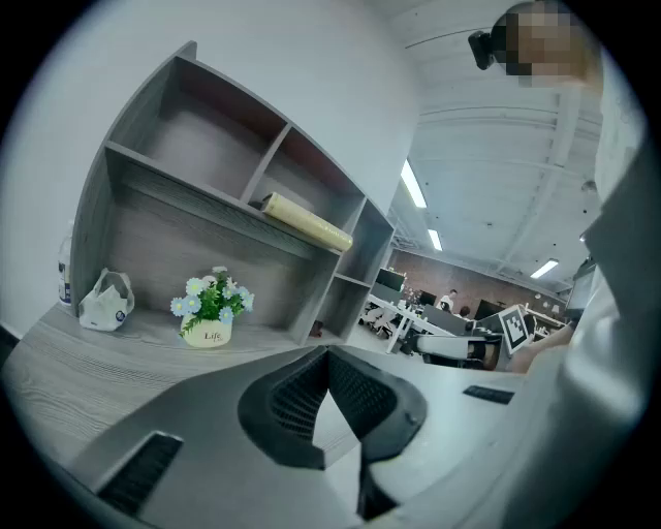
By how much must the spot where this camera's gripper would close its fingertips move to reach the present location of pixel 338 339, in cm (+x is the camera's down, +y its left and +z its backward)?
(28.5, -2.2, -54.8)

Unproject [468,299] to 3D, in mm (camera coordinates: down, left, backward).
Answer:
(1183, -4602, -4185)

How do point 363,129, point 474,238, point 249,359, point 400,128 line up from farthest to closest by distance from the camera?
point 474,238
point 400,128
point 363,129
point 249,359

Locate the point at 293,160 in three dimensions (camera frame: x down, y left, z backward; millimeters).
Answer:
(-321, 117, -425)

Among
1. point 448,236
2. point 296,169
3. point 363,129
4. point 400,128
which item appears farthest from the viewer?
point 448,236

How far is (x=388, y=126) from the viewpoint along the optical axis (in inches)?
25.82

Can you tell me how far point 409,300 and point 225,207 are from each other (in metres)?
3.19

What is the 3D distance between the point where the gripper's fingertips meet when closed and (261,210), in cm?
30.4

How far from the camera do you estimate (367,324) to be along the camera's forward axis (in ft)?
12.16

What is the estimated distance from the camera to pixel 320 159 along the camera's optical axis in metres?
0.38

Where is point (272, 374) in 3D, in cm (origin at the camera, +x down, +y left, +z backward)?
(5.2, 2.8, -6.1)

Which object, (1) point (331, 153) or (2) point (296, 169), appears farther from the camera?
(1) point (331, 153)

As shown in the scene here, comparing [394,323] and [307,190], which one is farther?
[394,323]

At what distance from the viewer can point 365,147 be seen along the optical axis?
59.8cm

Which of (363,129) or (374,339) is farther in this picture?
(374,339)

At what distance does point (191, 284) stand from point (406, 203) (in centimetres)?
382.0

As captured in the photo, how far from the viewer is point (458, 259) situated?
4.63m

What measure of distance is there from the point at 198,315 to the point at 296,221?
0.922ft

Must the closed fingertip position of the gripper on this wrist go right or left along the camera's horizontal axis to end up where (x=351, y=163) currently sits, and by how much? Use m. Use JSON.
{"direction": "right", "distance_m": 0.076}

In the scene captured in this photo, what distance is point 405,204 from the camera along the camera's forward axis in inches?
127.95

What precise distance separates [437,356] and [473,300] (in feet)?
20.00

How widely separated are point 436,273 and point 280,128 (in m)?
6.14

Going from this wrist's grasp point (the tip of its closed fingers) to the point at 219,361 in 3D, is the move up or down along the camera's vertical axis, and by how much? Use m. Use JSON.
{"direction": "down", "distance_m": 0.169}

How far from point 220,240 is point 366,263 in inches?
22.89

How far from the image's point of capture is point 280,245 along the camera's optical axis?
47.0 cm

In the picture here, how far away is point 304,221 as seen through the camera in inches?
12.47

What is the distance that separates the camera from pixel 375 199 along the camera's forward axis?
2.406 ft
